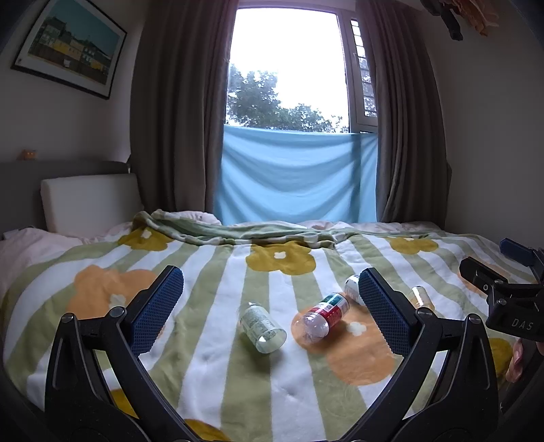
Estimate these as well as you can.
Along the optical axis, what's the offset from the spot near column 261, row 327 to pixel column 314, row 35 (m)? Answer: 0.842 meters
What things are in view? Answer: In view are a bed with a striped, patterned cover, several cup-like containers, a pillow, dark curtains, a window with a blue cloth, a framed picture and black gripper parts.
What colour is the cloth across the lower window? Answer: The cloth across the lower window is light blue.
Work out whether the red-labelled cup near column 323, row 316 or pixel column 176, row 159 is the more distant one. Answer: pixel column 176, row 159
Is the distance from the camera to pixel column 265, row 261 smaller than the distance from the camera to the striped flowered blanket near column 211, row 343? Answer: no
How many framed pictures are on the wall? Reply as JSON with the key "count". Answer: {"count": 1}
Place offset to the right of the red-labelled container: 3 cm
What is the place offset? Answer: 3 cm
